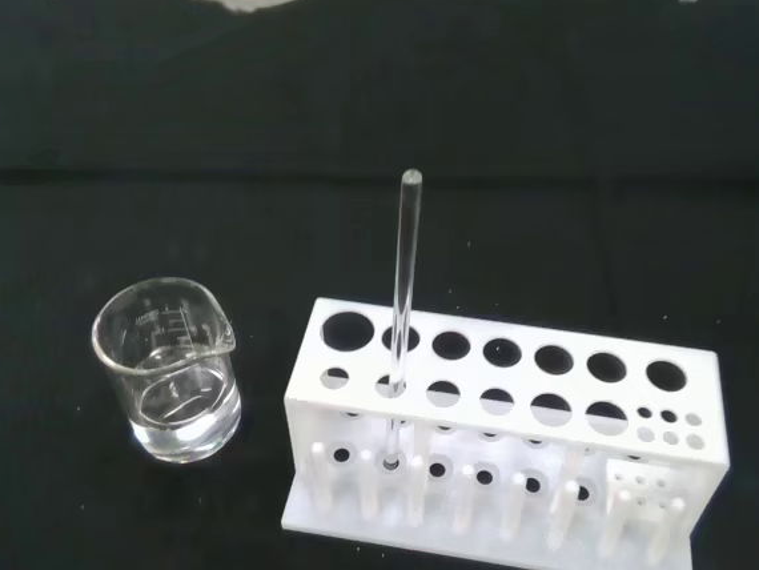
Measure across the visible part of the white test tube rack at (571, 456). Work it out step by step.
Real span ≈ 22.4 cm
Opposite edges: (288, 414), (723, 474)
Span in pixels = √((723 − 288)² + (474 − 414)²) = 439 px
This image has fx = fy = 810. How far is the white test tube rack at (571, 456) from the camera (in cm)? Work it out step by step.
Depth = focal length × real span / span in pixels = 810 × 22.4 / 439 = 41.3 cm
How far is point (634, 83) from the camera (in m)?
0.777
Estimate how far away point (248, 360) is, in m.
0.546
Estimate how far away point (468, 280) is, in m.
0.600
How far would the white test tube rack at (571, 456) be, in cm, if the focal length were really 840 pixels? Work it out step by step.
Depth = focal length × real span / span in pixels = 840 × 22.4 / 439 = 42.9 cm
